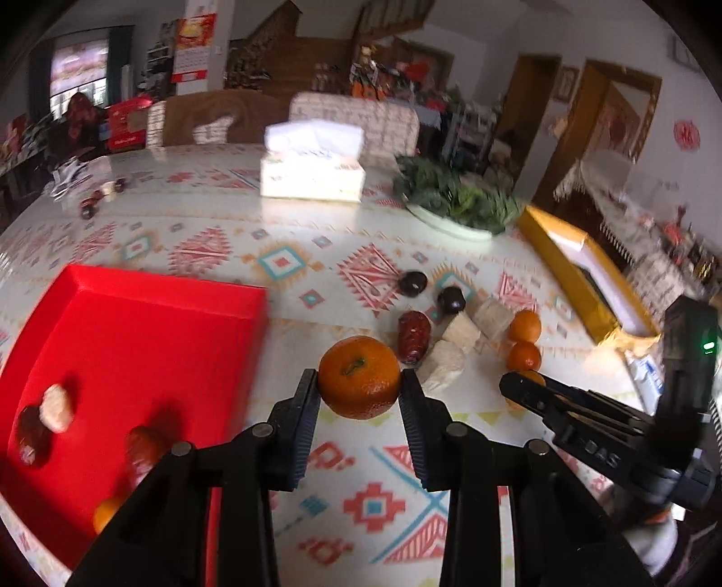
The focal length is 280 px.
<question>Jaw opening for the tangerine at pixel 359,377, in millimeters? Roughly is fine. Write numbers in words.</question>
<answer>Thirty-three millimetres.</answer>
<question>How far back from the lens is the red tray at pixel 136,334, in millimeters? Roughly is fine. Write numbers in words.</question>
<answer>One hundred seventy-one millimetres.</answer>
